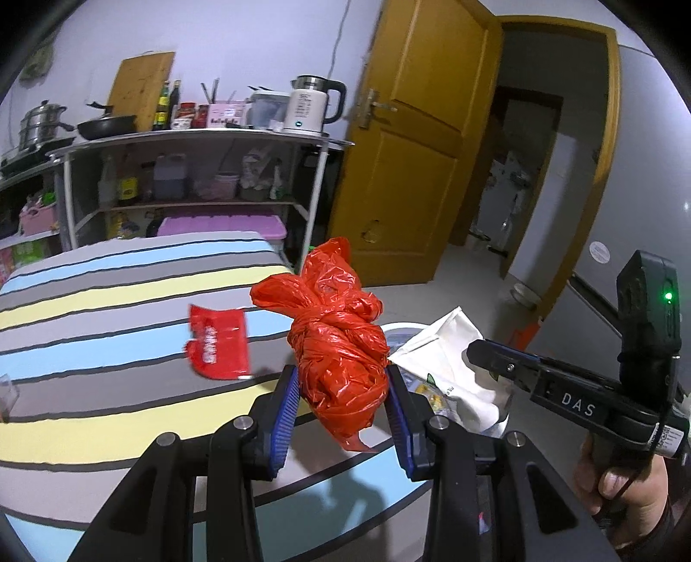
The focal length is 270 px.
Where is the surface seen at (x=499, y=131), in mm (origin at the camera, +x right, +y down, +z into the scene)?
(1752, -1915, 2129)

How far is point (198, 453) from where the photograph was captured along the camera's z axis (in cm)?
6.1

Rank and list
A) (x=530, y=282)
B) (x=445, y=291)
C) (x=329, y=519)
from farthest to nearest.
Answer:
(x=530, y=282) → (x=445, y=291) → (x=329, y=519)

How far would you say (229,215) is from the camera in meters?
1.077

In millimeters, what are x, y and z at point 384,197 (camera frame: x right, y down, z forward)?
(197, -493, 1172)

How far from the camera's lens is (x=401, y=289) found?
1.549 m

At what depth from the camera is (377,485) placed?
0.543 feet

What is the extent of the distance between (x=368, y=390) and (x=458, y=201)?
1602 mm

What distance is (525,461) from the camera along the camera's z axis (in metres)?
0.050

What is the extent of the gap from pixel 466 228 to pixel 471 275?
950 millimetres

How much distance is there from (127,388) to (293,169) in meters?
1.286

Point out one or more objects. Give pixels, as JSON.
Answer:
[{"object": "striped counter", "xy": [108, 311]}]

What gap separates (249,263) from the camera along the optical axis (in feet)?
1.286

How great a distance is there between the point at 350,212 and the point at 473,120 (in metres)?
0.919

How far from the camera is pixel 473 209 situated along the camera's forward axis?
8.627ft

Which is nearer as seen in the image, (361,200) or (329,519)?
(329,519)

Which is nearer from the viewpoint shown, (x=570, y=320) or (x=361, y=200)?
(x=570, y=320)

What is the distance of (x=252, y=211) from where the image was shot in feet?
3.830
